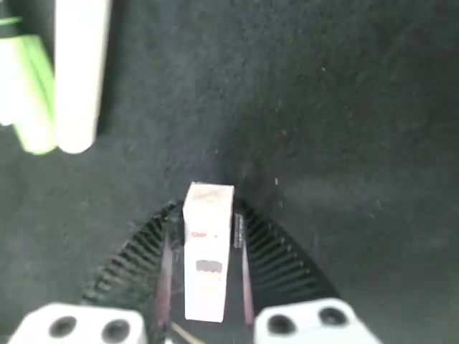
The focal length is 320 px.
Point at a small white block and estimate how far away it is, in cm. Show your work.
Pixel: (208, 261)
Endpoints: (184, 250), (228, 254)
Span in the image = sqrt((228 - 184)^2 + (254 - 250)^2) = 44 px
Real span: about 1.7 cm
Distance = focal length * real span / span in the image = 320 * 1.7 / 44 = 12.4 cm
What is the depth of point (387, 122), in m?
0.11
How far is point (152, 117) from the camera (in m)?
0.12
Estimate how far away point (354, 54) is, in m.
0.10
